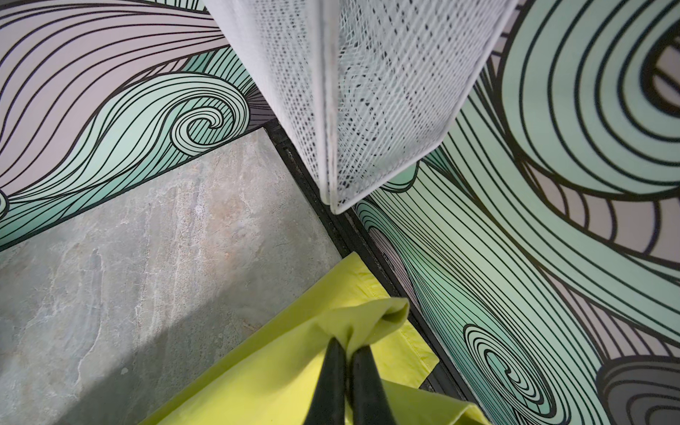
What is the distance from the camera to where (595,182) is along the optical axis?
115mm

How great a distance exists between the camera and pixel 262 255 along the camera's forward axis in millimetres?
392

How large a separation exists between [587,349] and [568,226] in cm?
9.3

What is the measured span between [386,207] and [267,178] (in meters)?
0.222

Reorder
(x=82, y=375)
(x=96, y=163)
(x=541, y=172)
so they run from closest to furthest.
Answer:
(x=541, y=172) < (x=82, y=375) < (x=96, y=163)

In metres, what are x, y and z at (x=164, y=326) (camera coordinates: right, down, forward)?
(-0.244, 0.148, 0.350)

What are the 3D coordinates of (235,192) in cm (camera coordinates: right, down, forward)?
(-17.9, -3.3, 42.7)

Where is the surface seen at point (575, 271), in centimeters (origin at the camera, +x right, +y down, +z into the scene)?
(14.1, 3.3, 14.6)

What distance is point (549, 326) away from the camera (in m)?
0.186

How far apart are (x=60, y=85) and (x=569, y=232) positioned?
0.519 meters

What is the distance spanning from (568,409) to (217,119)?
22.30 inches

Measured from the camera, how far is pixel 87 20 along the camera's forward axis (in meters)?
0.274

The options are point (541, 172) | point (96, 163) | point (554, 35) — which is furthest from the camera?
point (96, 163)

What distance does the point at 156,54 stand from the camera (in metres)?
0.327

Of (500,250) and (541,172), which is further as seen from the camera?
(500,250)

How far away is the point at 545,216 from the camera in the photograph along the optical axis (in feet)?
0.480

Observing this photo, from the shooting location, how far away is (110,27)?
287 millimetres

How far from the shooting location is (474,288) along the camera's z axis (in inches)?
9.70

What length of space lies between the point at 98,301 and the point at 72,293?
0.039 m

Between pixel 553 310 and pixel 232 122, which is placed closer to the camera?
pixel 553 310

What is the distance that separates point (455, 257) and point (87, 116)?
496mm

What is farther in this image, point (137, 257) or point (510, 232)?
point (137, 257)

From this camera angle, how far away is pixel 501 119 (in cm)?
14.1
